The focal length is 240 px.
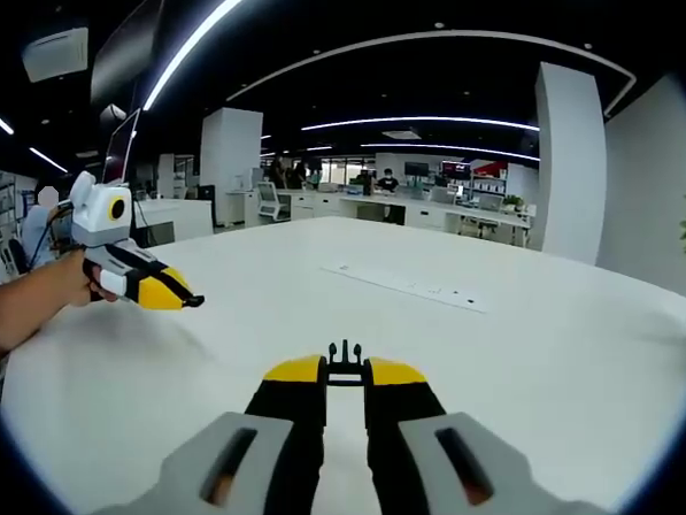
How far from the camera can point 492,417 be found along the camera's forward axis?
13.1 centimetres

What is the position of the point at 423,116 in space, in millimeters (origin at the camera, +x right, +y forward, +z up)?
(1575, 4010, 2764)

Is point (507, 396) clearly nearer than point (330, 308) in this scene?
Yes

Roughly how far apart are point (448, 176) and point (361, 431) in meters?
5.206

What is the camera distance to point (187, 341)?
0.208 metres

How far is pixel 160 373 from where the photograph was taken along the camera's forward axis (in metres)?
0.156

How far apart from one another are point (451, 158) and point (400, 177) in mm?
1250

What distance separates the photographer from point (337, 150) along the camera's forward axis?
4.842 metres

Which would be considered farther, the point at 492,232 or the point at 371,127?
the point at 371,127

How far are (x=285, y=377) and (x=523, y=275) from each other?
1.819 ft

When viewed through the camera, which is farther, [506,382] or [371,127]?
[371,127]

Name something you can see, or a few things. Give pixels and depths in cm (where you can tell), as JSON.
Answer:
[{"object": "buckle", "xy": [346, 358]}, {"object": "long flush socket panel", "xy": [409, 284], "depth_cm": 38.7}]

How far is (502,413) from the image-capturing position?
13.3 cm

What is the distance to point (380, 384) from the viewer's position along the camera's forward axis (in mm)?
85

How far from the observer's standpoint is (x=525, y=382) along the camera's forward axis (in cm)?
15.9

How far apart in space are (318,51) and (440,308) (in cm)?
331.9

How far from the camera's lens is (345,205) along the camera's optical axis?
2.981 m

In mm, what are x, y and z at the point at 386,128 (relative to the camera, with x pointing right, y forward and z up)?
(913, 4539, 2716)
